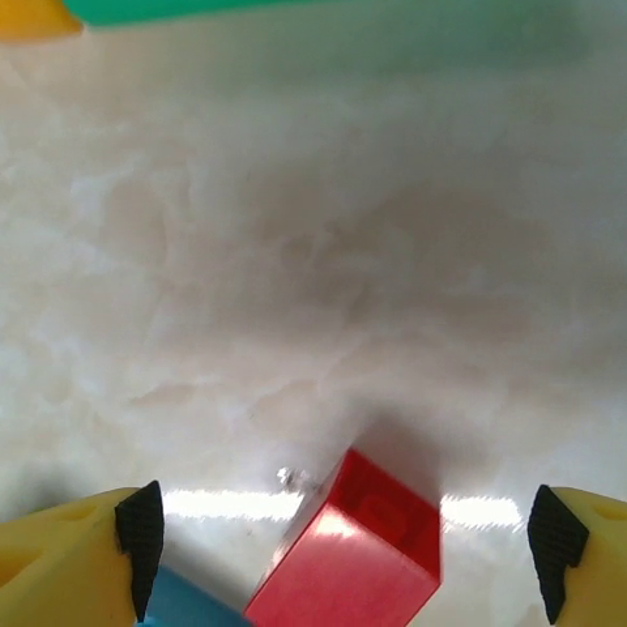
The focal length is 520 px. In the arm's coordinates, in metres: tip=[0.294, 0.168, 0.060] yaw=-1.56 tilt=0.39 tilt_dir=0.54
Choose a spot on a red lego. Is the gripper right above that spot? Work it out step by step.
Red lego: at (357, 561)
Spot straight below the gripper: (380, 425)
Gap right in the picture ≈ -0.001 m
Gap up in the picture ≈ -0.023 m
Picture right, in the arm's axes = (cos(yaw), sin(yaw)) = (cos(-1.56), sin(-1.56)) = (0.011, -1.000)
Picture up, in the arm's axes = (-sin(yaw), cos(yaw)) = (1.000, 0.011)
Move = gap right × picture right + gap up × picture up = -0.001 × (0.011, -1.000) + (-0.023) × (1.000, 0.011) = (-0.023, 0.001) m
New position = tip + move = (0.294, 0.168) + (-0.023, 0.001) = (0.271, 0.169) m
Distance to move = √((-0.023)² + 0.001²) = 0.023 m
Lined up (within 0.02 m)? 0.023 ≥ 0.02, so no
